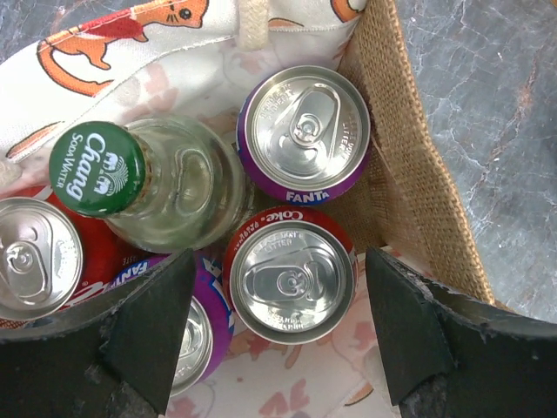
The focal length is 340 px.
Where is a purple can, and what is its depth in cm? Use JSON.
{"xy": [305, 124], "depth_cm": 14.5}
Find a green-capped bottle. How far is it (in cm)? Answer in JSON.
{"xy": [165, 182], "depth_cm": 11.4}
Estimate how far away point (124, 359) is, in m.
0.08
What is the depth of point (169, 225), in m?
0.13
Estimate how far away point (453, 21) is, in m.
0.26
